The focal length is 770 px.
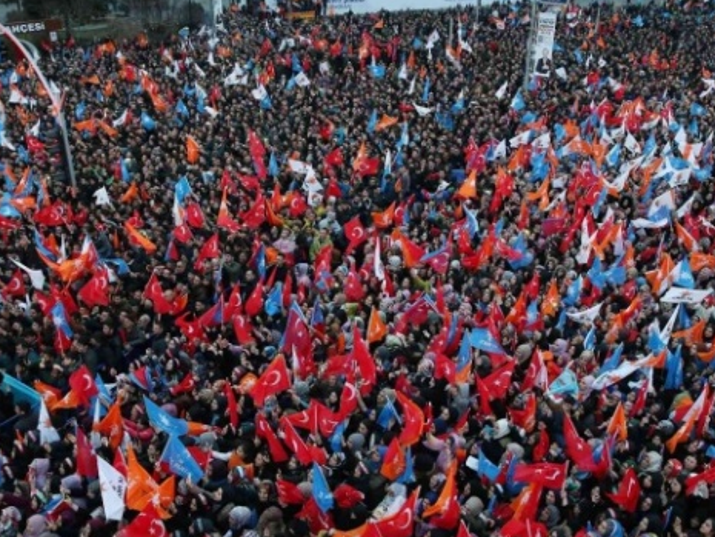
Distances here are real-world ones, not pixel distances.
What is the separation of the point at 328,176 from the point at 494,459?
8.68m

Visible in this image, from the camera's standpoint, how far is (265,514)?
701cm

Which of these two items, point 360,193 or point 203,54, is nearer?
point 360,193

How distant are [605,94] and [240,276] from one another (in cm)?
1350

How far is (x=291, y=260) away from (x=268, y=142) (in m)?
6.07

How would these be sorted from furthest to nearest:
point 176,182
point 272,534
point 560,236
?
1. point 176,182
2. point 560,236
3. point 272,534

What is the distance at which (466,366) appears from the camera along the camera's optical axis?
897 cm

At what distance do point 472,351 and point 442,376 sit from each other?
0.72 m

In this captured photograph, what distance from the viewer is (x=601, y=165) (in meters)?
15.9

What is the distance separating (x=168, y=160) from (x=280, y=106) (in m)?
4.96

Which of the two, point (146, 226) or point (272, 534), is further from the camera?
point (146, 226)

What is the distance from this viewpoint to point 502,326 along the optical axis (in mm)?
10160

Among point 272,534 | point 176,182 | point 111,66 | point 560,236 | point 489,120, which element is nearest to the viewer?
point 272,534

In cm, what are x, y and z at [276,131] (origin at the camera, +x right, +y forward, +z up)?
(-197, 1845, 331)

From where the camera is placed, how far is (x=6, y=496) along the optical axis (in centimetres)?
733

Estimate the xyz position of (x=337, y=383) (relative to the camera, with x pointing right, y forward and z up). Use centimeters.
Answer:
(-24, 902, -136)

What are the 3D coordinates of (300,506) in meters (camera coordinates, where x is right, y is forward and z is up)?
(-0.56, 7.55, -2.35)

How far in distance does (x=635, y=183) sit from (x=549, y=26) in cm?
784

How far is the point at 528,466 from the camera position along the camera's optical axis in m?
7.36

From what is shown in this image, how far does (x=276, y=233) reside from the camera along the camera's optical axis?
13.4 metres

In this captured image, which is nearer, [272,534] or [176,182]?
[272,534]

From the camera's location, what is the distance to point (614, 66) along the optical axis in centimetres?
2403

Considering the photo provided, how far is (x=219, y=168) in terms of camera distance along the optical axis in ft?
52.9
